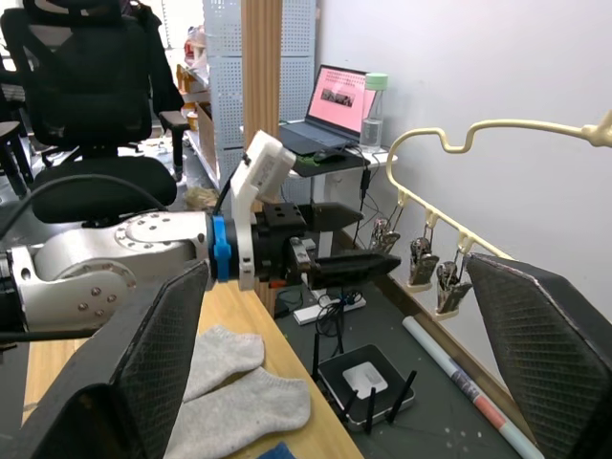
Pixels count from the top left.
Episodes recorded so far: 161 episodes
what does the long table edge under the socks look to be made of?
It looks like light-coloured wood or a wood-effect board.
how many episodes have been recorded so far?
161 episodes
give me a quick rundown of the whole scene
A silver and black robot arm reaches over a wooden table with grey socks on it, next to a cream hanger with metal clips. Beyond the table there's a black device with several antennas and some cables. An office chair and a desk with an open laptop are in the background.
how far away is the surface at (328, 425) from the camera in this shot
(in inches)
Depth: 15.7 in.
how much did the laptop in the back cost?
Can't tell the laptop's price from a photo.
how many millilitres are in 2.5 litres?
2.5 litres is 2500 millilitres.
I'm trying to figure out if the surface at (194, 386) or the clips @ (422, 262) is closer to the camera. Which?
Looks like the clips @ (422, 262).
